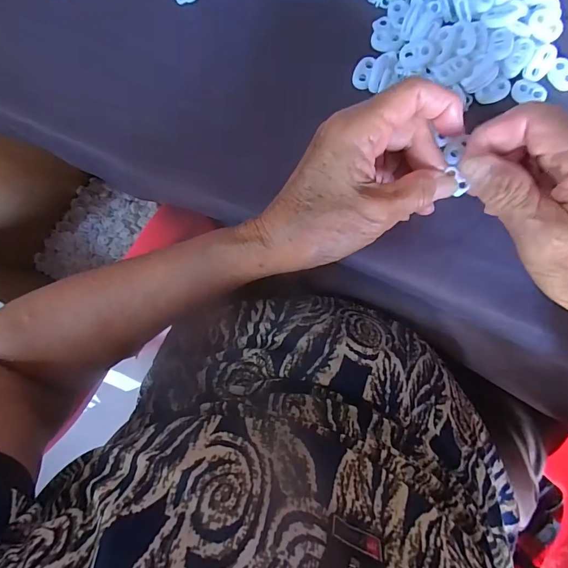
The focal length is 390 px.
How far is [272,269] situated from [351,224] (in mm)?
52

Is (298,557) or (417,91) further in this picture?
(417,91)

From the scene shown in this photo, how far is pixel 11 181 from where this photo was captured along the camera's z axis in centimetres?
69.1

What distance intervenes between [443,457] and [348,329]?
10.3cm

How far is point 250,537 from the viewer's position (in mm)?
156

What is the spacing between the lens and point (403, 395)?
0.26 meters

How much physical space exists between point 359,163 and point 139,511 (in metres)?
0.19

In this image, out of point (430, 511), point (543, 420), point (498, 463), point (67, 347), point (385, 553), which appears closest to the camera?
point (385, 553)

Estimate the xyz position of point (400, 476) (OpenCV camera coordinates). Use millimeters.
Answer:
(63, 105, 210)

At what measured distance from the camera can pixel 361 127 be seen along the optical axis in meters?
0.20

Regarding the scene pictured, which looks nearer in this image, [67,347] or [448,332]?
[67,347]

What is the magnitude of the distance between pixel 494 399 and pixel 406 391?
0.14 metres

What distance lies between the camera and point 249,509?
16.6 centimetres

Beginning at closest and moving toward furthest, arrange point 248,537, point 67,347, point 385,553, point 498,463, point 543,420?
point 248,537
point 385,553
point 67,347
point 498,463
point 543,420

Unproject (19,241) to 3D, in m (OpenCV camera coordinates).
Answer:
(-0.502, -0.081, 0.735)

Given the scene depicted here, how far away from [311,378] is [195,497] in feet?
0.37

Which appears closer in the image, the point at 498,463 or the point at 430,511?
the point at 430,511

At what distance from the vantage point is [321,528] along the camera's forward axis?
0.572 ft

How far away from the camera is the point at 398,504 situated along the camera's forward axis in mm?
200

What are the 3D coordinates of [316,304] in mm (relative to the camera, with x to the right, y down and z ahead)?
(27, 17, 322)

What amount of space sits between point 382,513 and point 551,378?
0.21 metres

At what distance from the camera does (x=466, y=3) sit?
0.27 metres

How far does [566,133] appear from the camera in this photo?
187 mm
